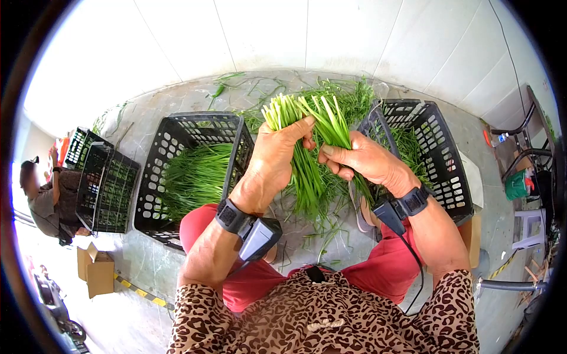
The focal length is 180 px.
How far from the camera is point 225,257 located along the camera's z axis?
238mm

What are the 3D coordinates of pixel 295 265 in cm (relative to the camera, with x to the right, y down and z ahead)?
(1.9, 31.7, 64.5)

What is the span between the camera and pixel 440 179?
566 mm

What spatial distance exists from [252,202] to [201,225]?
12.3 cm

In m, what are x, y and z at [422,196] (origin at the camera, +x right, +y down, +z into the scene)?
(0.190, 0.020, 0.211)

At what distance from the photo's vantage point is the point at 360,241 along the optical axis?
25.67 inches

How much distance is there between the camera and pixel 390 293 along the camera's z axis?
0.918 feet

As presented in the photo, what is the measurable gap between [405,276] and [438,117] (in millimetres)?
624

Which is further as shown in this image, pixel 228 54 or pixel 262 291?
pixel 228 54

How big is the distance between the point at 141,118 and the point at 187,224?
1080 mm

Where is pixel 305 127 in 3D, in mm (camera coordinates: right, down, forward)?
(19, -72, 230)

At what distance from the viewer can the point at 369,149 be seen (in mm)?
231

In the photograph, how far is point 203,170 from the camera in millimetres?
647

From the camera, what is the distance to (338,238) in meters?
0.665

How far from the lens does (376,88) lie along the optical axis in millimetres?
857

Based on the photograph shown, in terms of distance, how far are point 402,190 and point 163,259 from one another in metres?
0.928

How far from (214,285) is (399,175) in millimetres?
324

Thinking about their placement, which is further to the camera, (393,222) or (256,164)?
(393,222)

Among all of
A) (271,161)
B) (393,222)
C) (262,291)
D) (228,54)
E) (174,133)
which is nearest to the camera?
(271,161)

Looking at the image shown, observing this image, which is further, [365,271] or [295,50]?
[295,50]

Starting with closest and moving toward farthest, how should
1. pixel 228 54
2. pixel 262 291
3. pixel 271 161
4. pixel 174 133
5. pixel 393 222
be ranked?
1. pixel 271 161
2. pixel 393 222
3. pixel 262 291
4. pixel 174 133
5. pixel 228 54

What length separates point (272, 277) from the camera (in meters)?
0.375

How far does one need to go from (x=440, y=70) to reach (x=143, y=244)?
194.3 centimetres
